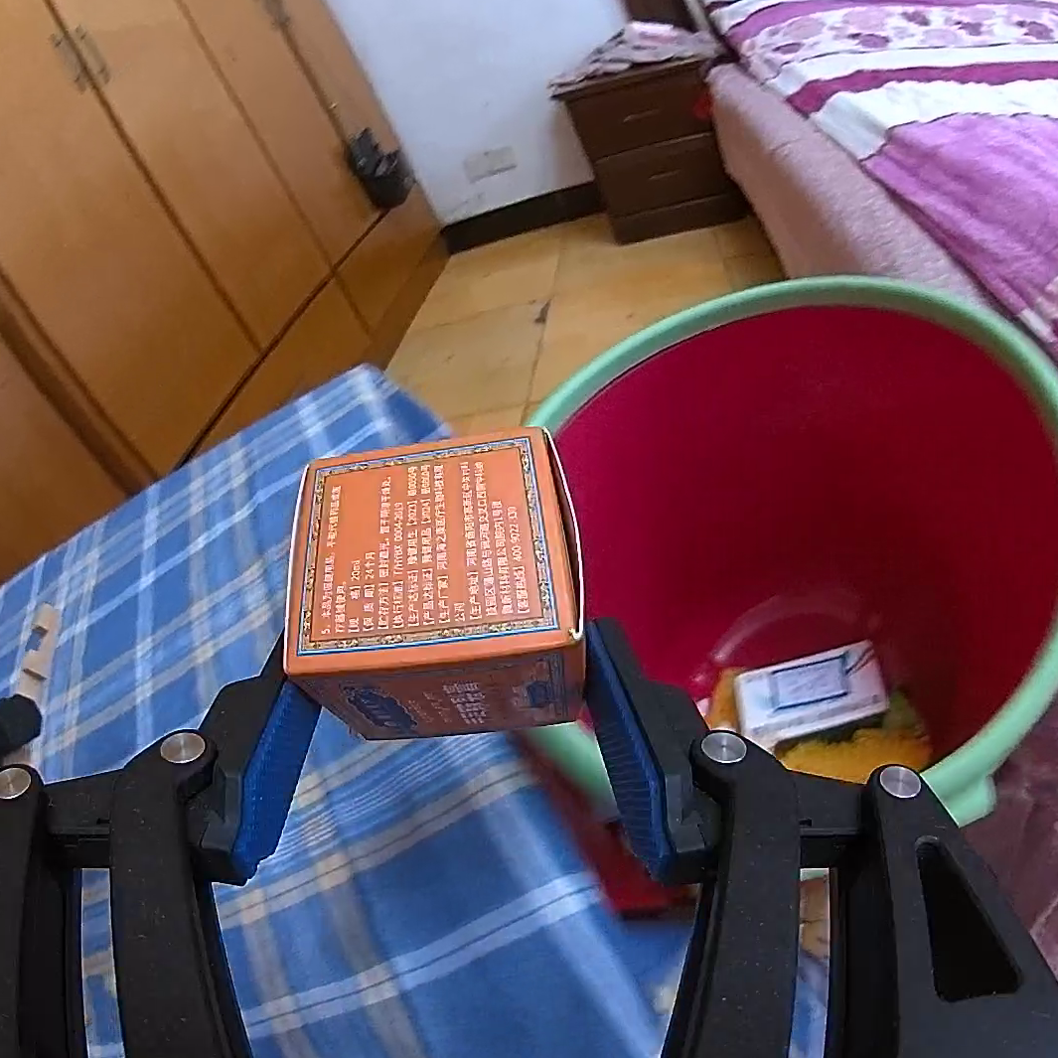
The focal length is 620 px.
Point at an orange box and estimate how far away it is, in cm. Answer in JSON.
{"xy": [437, 576], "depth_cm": 9.7}
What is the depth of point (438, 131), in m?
1.934
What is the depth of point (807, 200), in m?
0.703
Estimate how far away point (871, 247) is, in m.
0.517
